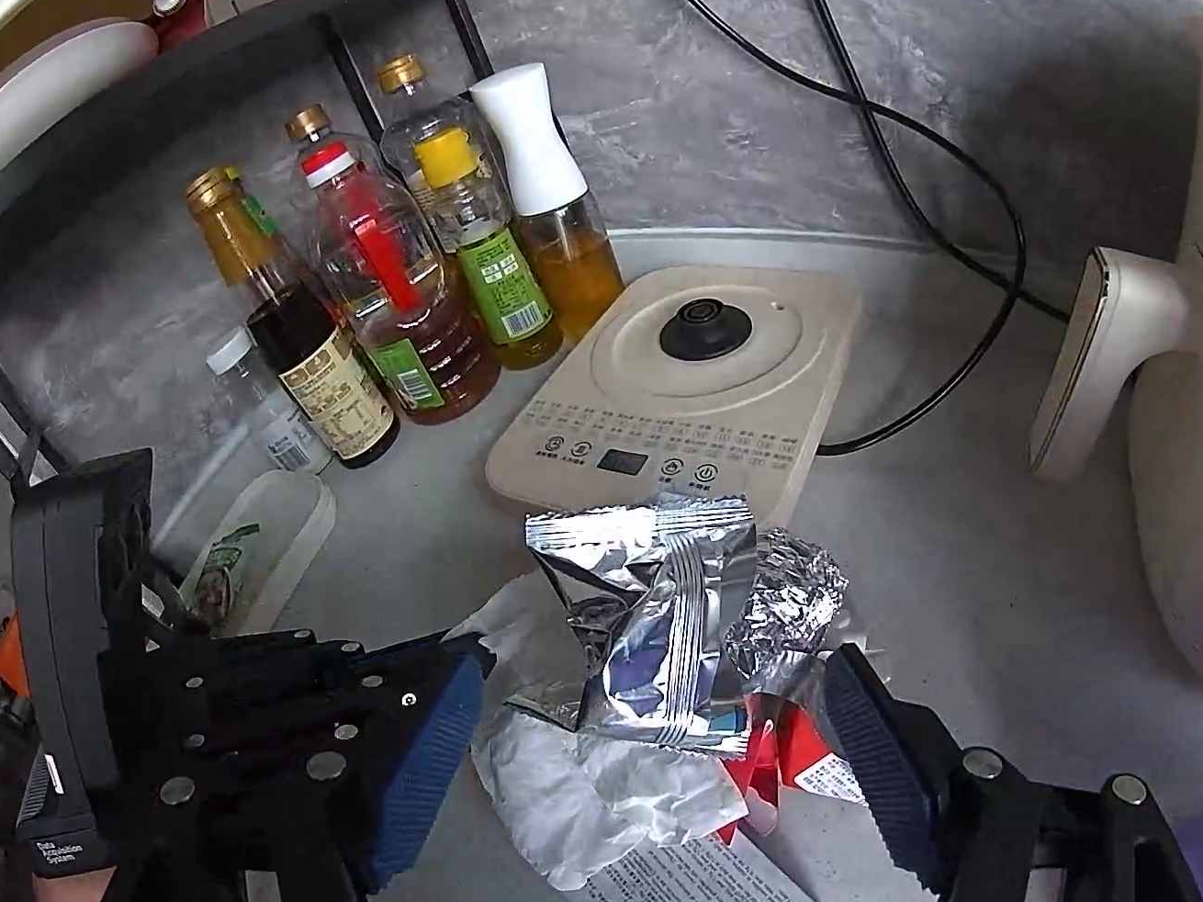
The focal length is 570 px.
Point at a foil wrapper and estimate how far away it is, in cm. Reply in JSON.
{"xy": [651, 583], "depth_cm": 14.3}
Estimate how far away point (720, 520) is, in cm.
15.5
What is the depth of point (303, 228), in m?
0.378
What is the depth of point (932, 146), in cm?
25.2
